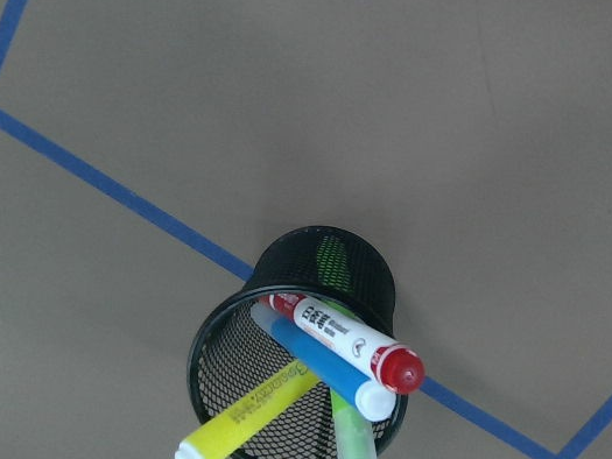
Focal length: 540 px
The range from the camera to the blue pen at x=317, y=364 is 219 millimeters.
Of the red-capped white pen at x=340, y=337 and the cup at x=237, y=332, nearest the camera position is the red-capped white pen.
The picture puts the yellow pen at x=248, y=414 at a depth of 224 millimeters.
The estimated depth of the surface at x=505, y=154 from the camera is 273 millimeters.
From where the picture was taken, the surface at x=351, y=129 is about 281 millimeters away.
